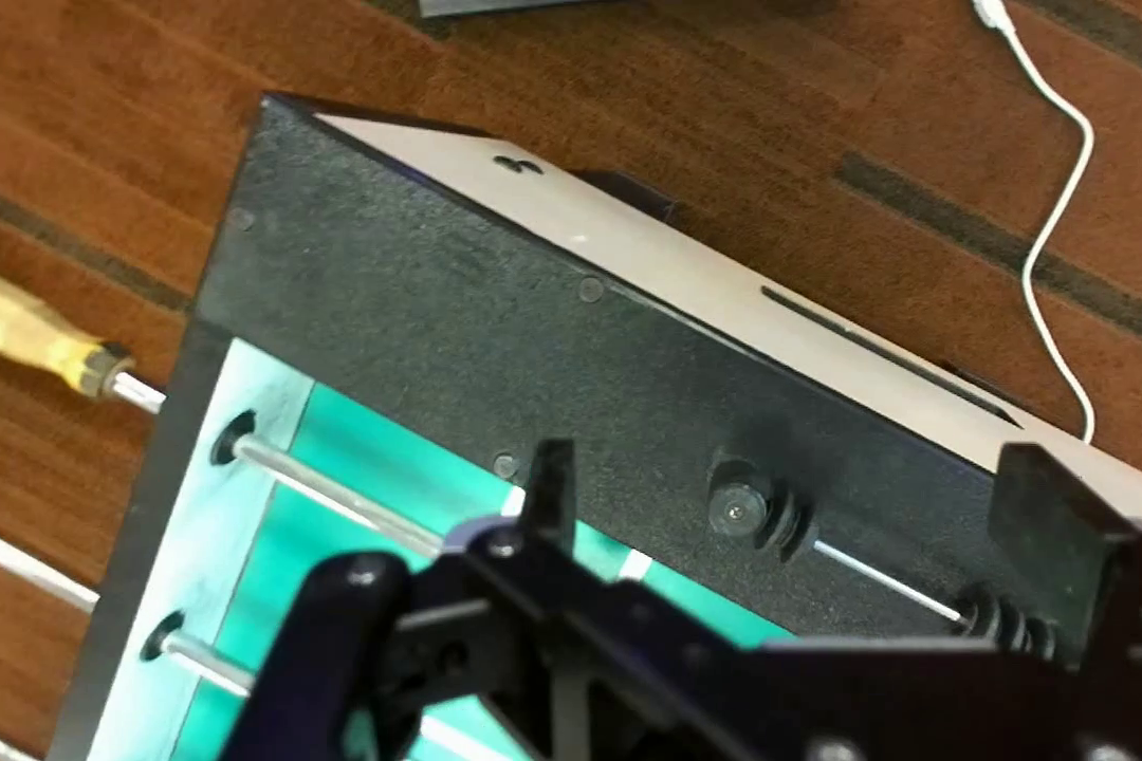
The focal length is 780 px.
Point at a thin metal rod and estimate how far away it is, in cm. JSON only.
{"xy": [835, 553], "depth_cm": 34.7}
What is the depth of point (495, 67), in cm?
120.1
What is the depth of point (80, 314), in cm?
136.9
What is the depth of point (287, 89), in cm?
123.7
